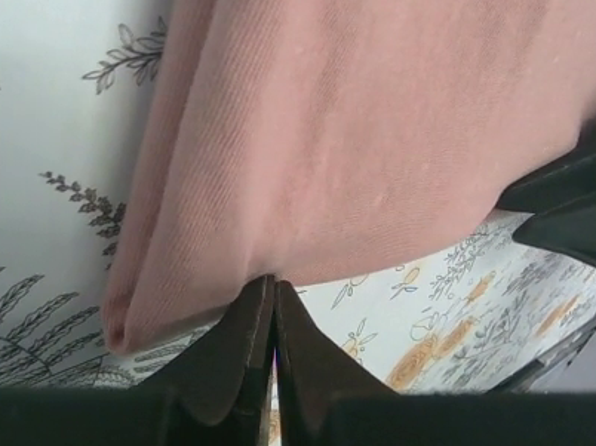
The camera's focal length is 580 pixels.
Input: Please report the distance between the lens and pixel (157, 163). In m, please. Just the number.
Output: 0.104
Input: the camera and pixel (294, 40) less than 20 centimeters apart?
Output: yes
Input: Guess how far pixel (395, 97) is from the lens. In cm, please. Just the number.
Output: 14.1
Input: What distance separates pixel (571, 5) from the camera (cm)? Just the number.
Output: 17.2
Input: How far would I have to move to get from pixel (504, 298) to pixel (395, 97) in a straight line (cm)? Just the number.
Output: 24.0
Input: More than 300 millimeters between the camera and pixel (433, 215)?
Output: no
